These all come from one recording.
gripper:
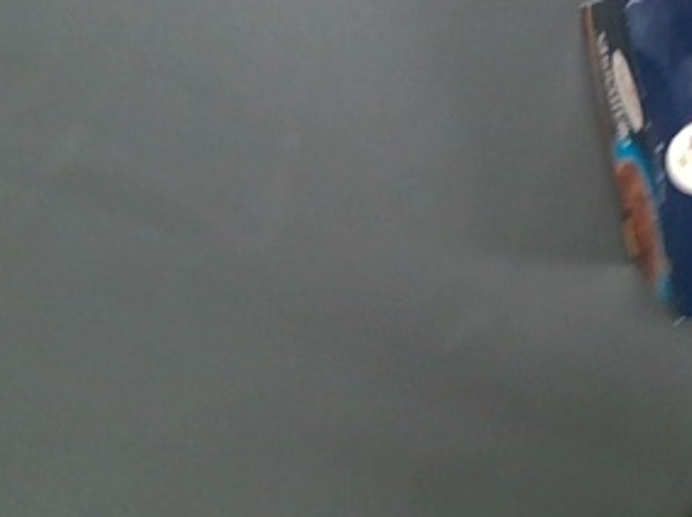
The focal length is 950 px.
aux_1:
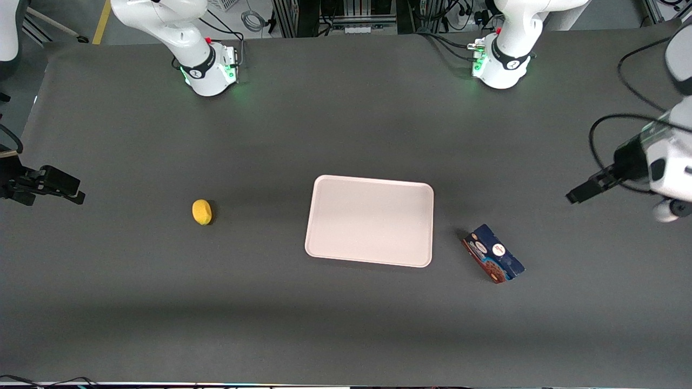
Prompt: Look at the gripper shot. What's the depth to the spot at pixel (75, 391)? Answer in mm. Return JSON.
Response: {"result_mm": 560}

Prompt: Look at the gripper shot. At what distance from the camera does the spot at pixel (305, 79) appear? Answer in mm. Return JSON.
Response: {"result_mm": 506}

